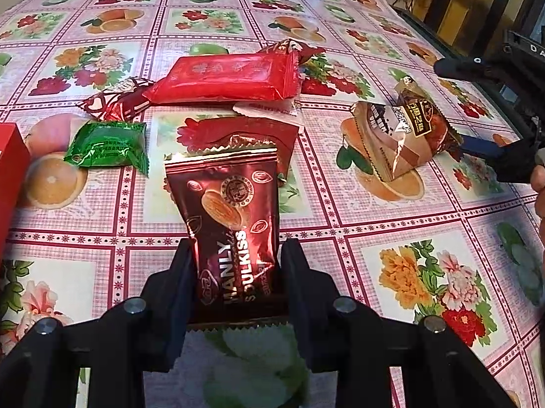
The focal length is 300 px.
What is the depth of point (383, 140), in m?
0.21
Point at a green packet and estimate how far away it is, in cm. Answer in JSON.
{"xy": [100, 142], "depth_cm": 17.1}
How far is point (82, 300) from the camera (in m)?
0.12
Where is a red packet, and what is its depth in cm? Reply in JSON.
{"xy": [262, 75], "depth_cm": 21.6}
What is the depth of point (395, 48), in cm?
41.6
